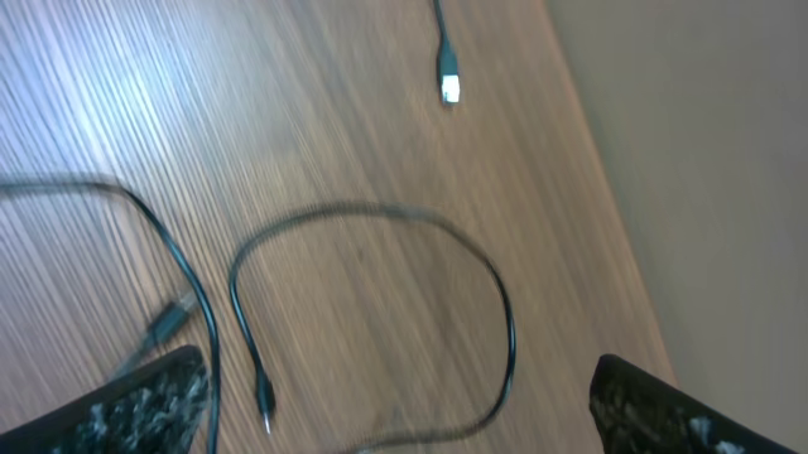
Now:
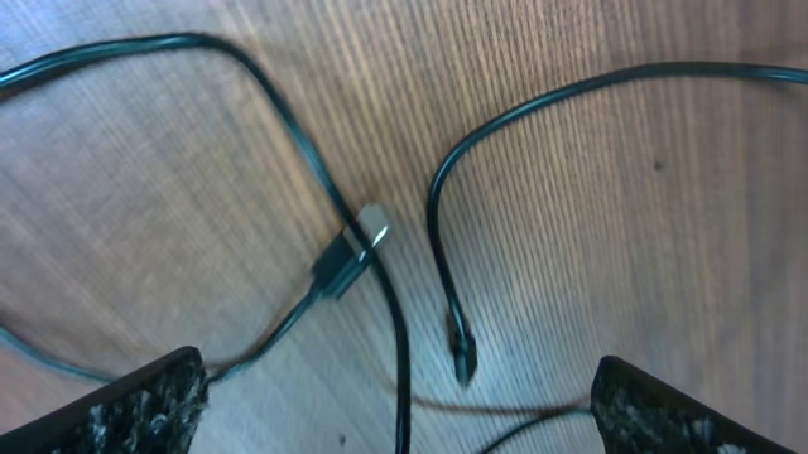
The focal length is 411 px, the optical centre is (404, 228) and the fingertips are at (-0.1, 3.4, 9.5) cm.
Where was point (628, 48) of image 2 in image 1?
[323, 193]
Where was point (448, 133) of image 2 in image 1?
[240, 238]
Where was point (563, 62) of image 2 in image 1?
[296, 200]
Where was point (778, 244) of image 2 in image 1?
[440, 301]
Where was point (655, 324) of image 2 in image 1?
[395, 364]
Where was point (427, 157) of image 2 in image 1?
[228, 252]
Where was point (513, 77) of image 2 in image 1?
[270, 206]
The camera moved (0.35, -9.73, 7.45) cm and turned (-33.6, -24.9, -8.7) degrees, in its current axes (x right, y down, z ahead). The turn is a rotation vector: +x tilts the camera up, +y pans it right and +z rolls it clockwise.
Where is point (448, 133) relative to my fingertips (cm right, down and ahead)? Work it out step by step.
Match in image 1: (240, 238)
Lens distortion: small
With the camera's turn undone = (240, 238) rotated by (33.6, 24.9, 8.7) degrees = (440, -39)
Disparity in y = -39 - 133 = -172 px
Pixels from centre = -39 - 228 = -267 px
Depth = (focal length * move down - pixels from centre * move ahead) / disparity = (411 * (-9.73) - (-267) * 7.45) / (-172) = (-3999.03 - (-1989.15)) / (-172) = -2009.88 / (-172) = 11.7 cm
Right of the camera = (x - centre x) * depth / focal length = (448 - 404) * 11.7 / 411 = 1.3 cm
Down from the camera = (y - centre y) * depth / focal length = (133 - 228) * 11.7 / 411 = -2.7 cm
Offset = (right, down, depth) - fingertips = (1.3, -2.7, 11.7) - (-0.1, 3.4, 9.5) = (1.4, -6.1, 2.2) cm
Would the fingertips close on that exact spot? no
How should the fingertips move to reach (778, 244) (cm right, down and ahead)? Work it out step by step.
Match in image 1: (440, 301)
Lens distortion: small
With the camera's turn undone = (440, 301) rotated by (33.6, 24.9, 8.7) degrees = (663, 60)
Disparity in y = 60 - 244 = -184 px
Pixels from centre = 60 - 228 = -168 px
Depth = (focal length * move down - pixels from centre * move ahead) / disparity = (411 * (-9.73) - (-168) * 7.45) / (-184) = (-3999.03 - (-1251.6)) / (-184) = -2747.43 / (-184) = 14.9 cm
Right of the camera = (x - centre x) * depth / focal length = (778 - 404) * 14.9 / 411 = 13.6 cm
Down from the camera = (y - centre y) * depth / focal length = (244 - 228) * 14.9 / 411 = 0.6 cm
Offset = (right, down, depth) - fingertips = (13.6, 0.6, 14.9) - (-0.1, 3.4, 9.5) = (13.7, -2.8, 5.4) cm
Would the fingertips close on that exact spot? no
